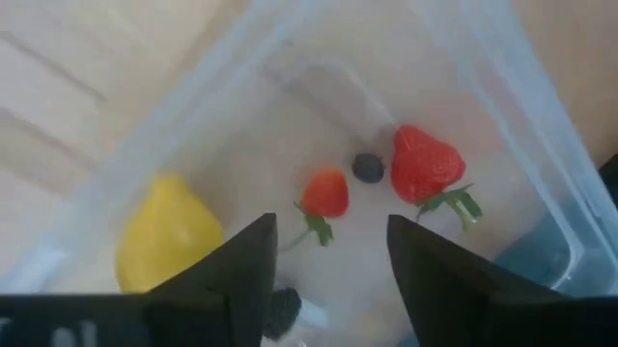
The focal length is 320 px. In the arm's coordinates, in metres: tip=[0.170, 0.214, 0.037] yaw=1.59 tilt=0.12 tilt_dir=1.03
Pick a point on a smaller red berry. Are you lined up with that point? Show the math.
Smaller red berry: pixel (324, 193)
Where the gripper would land: (320, 171)
Offset right in the image ≈ 0.002 m
Offset up in the image ≈ -0.009 m
Image right, in the arm's axes = (cos(yaw), sin(yaw)) = (cos(1.59), sin(1.59)) = (-0.019, 1.000)
Image up, in the arm's axes = (-sin(yaw), cos(yaw)) = (-1.000, -0.019)
Move = offset right × image right + offset up × image up = 0.002 × (-0.019, 1.000) + (-0.009) × (-1.000, -0.019) = (0.009, 0.002) m
New position = tip + move = (0.170, 0.214) + (0.009, 0.002) = (0.179, 0.216) m
Distance to move = √(0.009² + 0.002²) = 0.009 m
Lined up (within 0.02 m)? 0.009 < 0.02, so yes
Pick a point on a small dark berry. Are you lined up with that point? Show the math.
Small dark berry: pixel (367, 168)
Where the gripper would land: (320, 171)
Offset right in the image ≈ 0.022 m
Offset up in the image ≈ 0.002 m
Image right, in the arm's axes = (cos(yaw), sin(yaw)) = (cos(1.59), sin(1.59)) = (-0.019, 1.000)
Image up, in the arm's axes = (-sin(yaw), cos(yaw)) = (-1.000, -0.019)
Move = offset right × image right + offset up × image up = 0.022 × (-0.019, 1.000) + 0.002 × (-1.000, -0.019) = (-0.002, 0.022) m
New position = tip + move = (0.170, 0.214) + (-0.002, 0.022) = (0.168, 0.236) m
Distance to move = √((-0.002)² + 0.022²) = 0.022 m
Lined up (within 0.02 m)? 0.022 ≥ 0.02, so no
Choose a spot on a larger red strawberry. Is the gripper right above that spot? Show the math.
Larger red strawberry: pixel (424, 165)
Where the gripper would land: (320, 171)
Offset right in the image ≈ 0.040 m
Offset up in the image ≈ 0.011 m
Image right, in the arm's axes = (cos(yaw), sin(yaw)) = (cos(1.59), sin(1.59)) = (-0.019, 1.000)
Image up, in the arm's axes = (-sin(yaw), cos(yaw)) = (-1.000, -0.019)
Move = offset right × image right + offset up × image up = 0.040 × (-0.019, 1.000) + 0.011 × (-1.000, -0.019) = (-0.012, 0.040) m
New position = tip + move = (0.170, 0.214) + (-0.012, 0.040) = (0.158, 0.254) m
Distance to move = √((-0.012)² + 0.040²) = 0.042 m
Lined up (within 0.02 m)? 0.042 ≥ 0.02, so no
